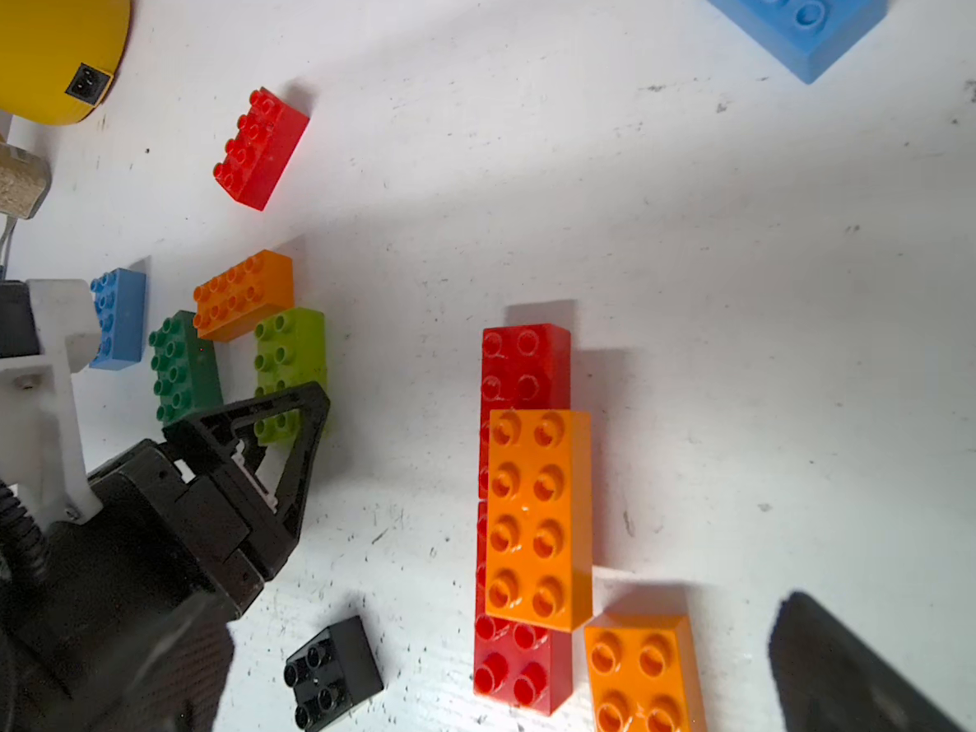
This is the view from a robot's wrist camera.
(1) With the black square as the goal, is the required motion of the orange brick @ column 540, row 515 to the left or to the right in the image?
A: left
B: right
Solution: A
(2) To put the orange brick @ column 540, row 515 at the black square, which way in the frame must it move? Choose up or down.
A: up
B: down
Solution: B
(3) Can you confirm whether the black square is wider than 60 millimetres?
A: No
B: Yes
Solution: A
